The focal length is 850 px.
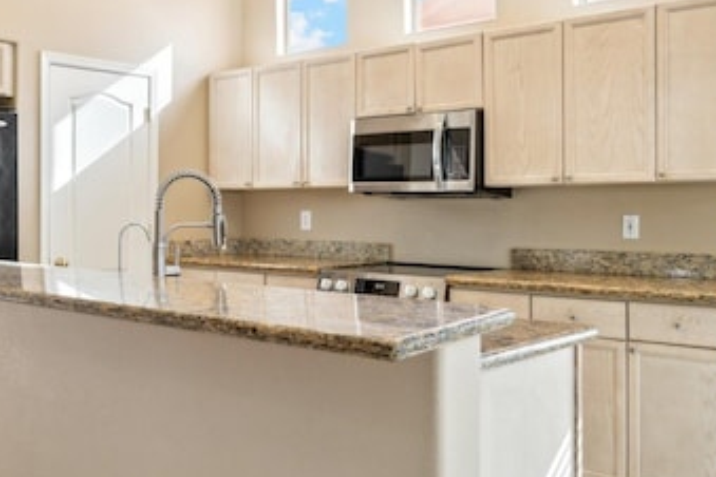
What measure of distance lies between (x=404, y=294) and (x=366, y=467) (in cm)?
228

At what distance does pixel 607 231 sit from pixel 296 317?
283cm

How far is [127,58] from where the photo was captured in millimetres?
4925

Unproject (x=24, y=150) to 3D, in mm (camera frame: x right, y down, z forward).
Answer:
(-1796, -472, 4364)

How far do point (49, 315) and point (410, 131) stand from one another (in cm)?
242

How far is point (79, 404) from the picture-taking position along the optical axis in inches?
97.3

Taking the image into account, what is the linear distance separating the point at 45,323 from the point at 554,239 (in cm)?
270

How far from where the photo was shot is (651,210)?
4.13 m

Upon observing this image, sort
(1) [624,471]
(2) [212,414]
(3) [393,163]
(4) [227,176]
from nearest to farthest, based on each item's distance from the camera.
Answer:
(2) [212,414]
(1) [624,471]
(3) [393,163]
(4) [227,176]

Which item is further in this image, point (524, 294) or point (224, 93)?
point (224, 93)

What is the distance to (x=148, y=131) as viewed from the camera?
5.08m

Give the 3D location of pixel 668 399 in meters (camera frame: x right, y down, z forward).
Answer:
(1.19, 0.62, 3.53)

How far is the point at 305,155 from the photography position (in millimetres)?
5012

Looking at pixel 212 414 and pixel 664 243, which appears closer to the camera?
pixel 212 414

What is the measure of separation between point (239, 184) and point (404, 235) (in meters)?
1.11

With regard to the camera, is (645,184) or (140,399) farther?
(645,184)

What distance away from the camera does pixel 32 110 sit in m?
4.39

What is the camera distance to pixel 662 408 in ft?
11.6

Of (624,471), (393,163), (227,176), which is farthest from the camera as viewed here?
(227,176)

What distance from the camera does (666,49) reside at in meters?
3.74

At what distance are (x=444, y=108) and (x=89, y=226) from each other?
211 centimetres

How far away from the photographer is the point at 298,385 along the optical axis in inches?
76.9

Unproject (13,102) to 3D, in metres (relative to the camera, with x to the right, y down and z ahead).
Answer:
(-1.84, -0.73, 4.33)
